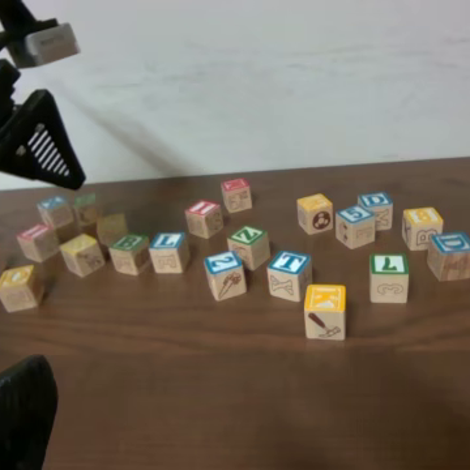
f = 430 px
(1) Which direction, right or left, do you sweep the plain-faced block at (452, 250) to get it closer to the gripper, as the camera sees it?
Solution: left
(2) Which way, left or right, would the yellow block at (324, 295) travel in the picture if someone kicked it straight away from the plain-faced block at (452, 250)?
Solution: left
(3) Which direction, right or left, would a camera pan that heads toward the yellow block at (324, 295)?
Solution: right
